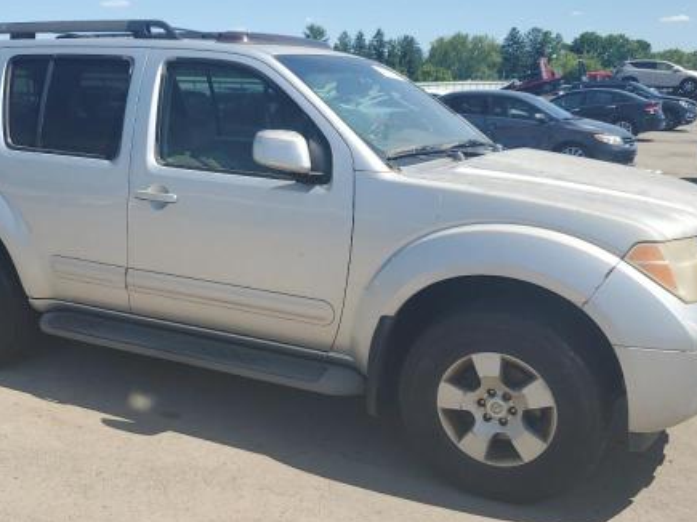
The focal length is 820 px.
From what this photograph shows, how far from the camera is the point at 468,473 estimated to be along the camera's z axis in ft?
11.5

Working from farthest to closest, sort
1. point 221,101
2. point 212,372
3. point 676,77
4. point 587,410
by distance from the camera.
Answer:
point 676,77
point 212,372
point 221,101
point 587,410

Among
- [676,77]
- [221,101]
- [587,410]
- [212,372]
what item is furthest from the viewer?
[676,77]

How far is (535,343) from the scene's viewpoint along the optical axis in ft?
10.8

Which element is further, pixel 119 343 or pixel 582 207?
pixel 119 343

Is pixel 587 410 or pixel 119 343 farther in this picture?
pixel 119 343

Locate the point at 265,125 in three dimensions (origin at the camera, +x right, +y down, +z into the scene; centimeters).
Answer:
(-41, -66, 396)

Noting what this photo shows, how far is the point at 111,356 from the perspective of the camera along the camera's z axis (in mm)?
5132

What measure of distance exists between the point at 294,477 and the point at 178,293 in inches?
43.5

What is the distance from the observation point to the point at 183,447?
12.8 feet

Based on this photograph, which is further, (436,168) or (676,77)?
(676,77)

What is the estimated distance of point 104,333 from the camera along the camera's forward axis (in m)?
4.26

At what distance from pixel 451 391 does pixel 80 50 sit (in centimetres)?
271

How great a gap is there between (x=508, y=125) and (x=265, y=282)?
11.4 m

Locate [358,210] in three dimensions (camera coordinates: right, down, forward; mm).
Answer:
(41, -221, 3595)

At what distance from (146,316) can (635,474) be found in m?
2.52

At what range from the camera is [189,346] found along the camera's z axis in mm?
4047

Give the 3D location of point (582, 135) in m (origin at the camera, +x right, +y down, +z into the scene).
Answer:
(4.02, -2.16, 14.34)

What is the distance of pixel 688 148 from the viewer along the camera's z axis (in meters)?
23.7

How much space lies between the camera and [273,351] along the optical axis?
3947 millimetres

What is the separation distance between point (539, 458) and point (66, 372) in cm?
286

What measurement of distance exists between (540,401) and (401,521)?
2.45 feet

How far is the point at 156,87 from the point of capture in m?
4.14
